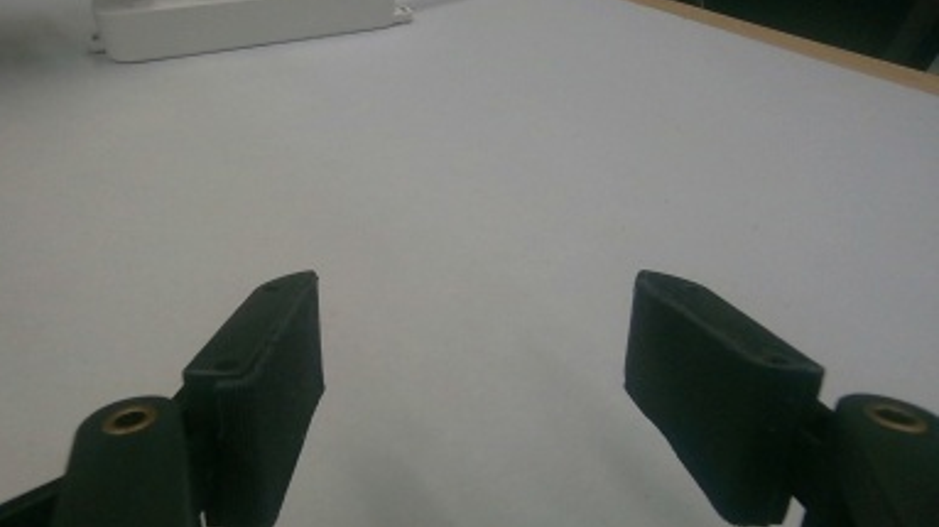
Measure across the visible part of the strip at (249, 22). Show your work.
Real size ~ 21.4 cm
Opposite edges: (94, 22), (408, 22)
Size in pixels = 408 - 94 = 314 px
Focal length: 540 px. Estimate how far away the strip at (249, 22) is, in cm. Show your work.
Depth = focal length * real size / size in pixels = 540 * 21.4 / 314 = 36.8 cm
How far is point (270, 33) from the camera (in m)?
0.371
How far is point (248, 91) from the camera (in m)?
0.319
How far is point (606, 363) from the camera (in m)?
0.179
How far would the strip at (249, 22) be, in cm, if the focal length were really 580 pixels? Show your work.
Depth = focal length * real size / size in pixels = 580 * 21.4 / 314 = 39.5 cm
